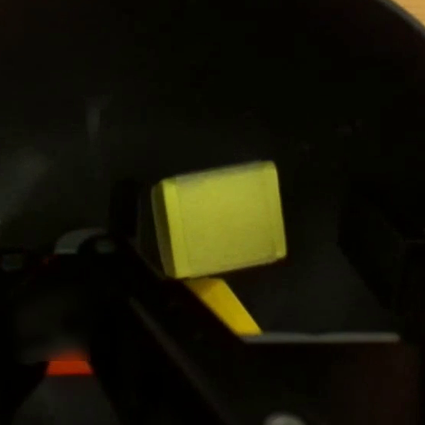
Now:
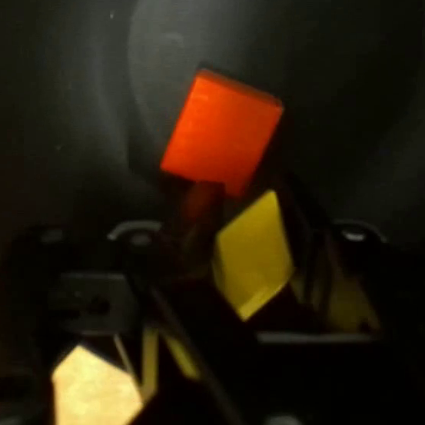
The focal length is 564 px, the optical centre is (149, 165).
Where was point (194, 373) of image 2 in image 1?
on the gripper
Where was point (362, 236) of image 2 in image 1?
on the gripper
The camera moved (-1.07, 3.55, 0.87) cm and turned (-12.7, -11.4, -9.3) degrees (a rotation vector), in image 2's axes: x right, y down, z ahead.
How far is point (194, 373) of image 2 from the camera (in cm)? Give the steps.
Match in image 1: it moves with the camera, so can't triangulate
Estimated depth ~ 8.4 cm
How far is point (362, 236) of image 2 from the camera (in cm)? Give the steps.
Match in image 1: it moves with the camera, so can't triangulate
Estimated depth ~ 12.7 cm
